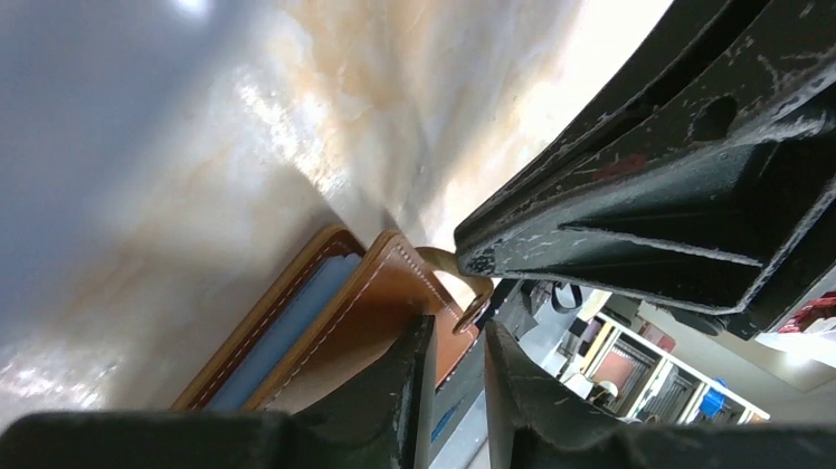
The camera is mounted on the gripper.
what sideways move puts the gripper in line with the card holder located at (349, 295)? Report lengths in centimetres.
=> left by 2.6
